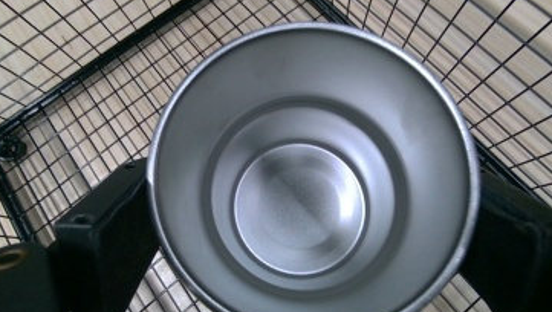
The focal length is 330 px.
how far is the round stainless-steel cup at [308, 175] from the surface at [97, 303] in real life

The segment joining the surface at [97, 303] and the round stainless-steel cup at [308, 175] has a length of 66 millimeters.

I need to know which of the round stainless-steel cup at [308, 175] and the surface at [222, 23] is farther from the camera.

Ranking the round stainless-steel cup at [308, 175] and the surface at [222, 23] by depth, the farther comes out as the surface at [222, 23].

does the surface at [341, 95] sit further than 200 millimeters away from the lens
Reply YES or NO.

NO

How far does the camera sit from the surface at [286, 68]?

The picture puts the surface at [286, 68] at a depth of 88 millimeters.

I'm trying to figure out how much farther back the surface at [482, 112] is than the surface at [97, 303]. Any idea?

The depth offset of the surface at [482, 112] relative to the surface at [97, 303] is 114 millimeters.

If I'm looking through this camera, how far away is the surface at [193, 181]?

The z-distance from the camera to the surface at [193, 181] is 88 millimeters.

Any idea how far the surface at [321, 193] is from the surface at [222, 23]?

Taking depth into account, the surface at [321, 193] and the surface at [222, 23] are 137 millimeters apart.

Can you tell how far the surface at [321, 193] is from the camera?

The surface at [321, 193] has a depth from the camera of 105 millimeters.

